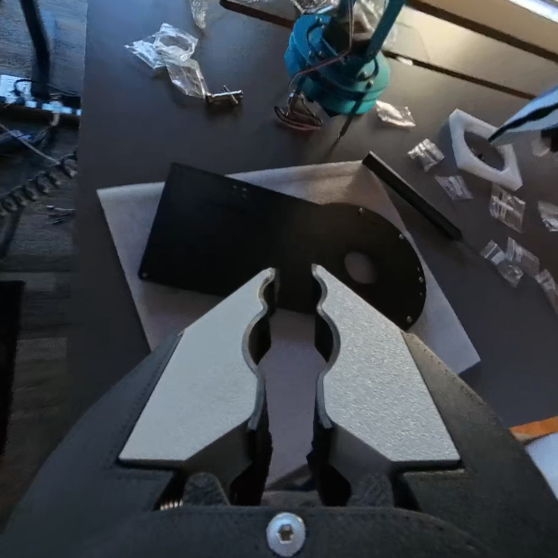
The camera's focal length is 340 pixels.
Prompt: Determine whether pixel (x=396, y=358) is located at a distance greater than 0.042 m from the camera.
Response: Yes.

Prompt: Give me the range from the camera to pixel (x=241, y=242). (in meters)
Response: Approx. 0.318 m.

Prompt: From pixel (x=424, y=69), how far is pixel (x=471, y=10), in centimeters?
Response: Approx. 389.0 cm.

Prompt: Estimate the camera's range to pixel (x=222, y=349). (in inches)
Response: Approx. 3.6 in.

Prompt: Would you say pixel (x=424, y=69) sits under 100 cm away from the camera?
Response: Yes.

